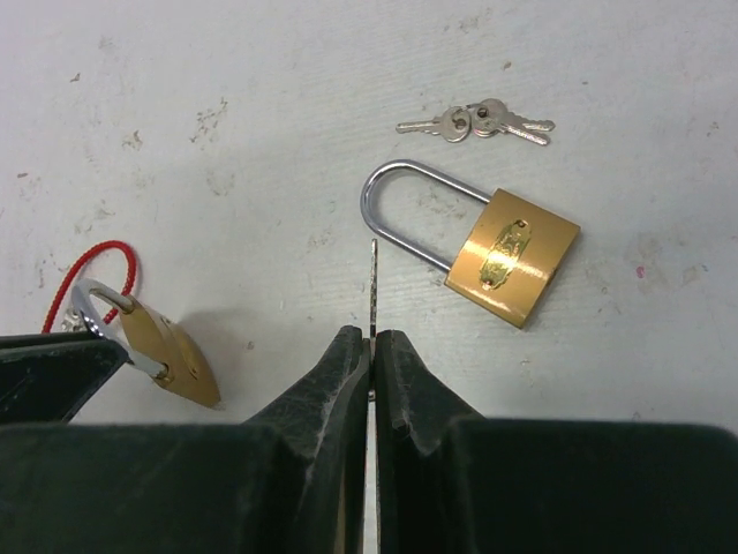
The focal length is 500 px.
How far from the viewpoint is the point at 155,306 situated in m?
0.345

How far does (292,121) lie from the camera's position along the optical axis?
32.2 centimetres

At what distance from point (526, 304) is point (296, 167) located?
165 mm

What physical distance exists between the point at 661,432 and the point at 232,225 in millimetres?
319

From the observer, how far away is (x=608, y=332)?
0.235 m

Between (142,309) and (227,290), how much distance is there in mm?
54

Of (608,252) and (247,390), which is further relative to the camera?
(247,390)

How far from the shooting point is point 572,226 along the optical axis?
0.770 ft

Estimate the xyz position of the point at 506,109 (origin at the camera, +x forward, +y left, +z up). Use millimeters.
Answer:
(267, -74, 90)

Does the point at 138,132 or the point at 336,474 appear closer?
the point at 336,474

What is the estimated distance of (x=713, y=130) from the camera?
22.8cm

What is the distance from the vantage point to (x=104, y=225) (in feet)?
1.231

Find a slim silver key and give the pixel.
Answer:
[375,283]

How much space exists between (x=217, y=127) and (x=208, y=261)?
0.093m

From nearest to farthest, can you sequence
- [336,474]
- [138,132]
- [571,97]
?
[336,474] → [571,97] → [138,132]

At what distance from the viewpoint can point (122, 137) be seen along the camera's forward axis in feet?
1.249

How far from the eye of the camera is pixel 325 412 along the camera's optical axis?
0.084 m

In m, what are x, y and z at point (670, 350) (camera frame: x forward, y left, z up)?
(0.223, -0.138, -0.033)
